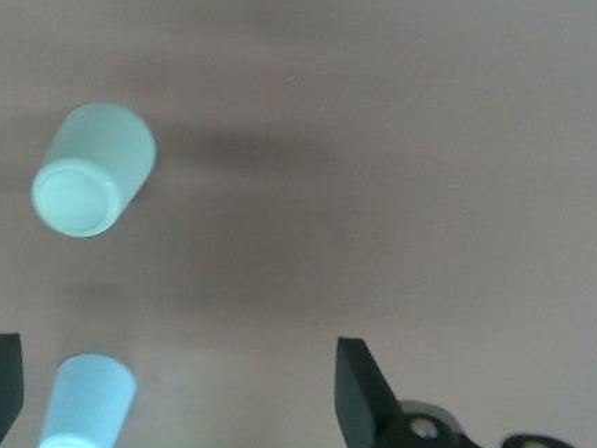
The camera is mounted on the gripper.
jaw tip to the blue cup @ x=98, y=163 distance (centimetres) = 18.6
